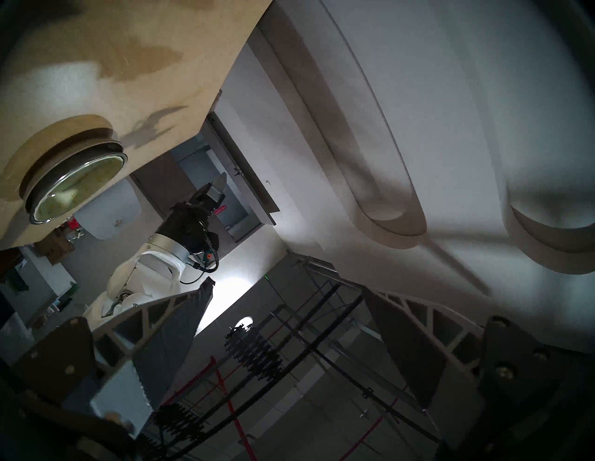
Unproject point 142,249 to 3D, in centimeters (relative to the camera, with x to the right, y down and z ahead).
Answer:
(-24.8, 3.3, 35.2)

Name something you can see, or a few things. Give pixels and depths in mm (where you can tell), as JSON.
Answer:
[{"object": "shiny steel plate", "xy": [48, 218]}, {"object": "flat olive-beige plate", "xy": [79, 185], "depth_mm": 353}]

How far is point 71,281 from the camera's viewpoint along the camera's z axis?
108.76 inches

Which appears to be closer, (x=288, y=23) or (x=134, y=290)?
(x=134, y=290)

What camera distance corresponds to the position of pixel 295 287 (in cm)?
601.7

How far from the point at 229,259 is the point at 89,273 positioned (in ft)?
7.605

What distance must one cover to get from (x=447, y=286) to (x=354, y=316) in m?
3.447

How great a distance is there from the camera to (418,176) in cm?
134.0

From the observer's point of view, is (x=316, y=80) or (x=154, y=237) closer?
(x=154, y=237)

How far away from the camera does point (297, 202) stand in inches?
109.56

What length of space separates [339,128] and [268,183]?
192.6 cm

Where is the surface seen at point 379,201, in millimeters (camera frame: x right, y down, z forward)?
(792, -248, 2011)

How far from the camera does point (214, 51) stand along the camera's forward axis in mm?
304

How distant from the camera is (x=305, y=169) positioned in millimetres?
2192

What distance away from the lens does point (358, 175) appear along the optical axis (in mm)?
1995

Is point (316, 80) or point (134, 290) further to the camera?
point (316, 80)

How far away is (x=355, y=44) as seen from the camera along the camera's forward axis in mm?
1065

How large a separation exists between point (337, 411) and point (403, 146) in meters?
4.491
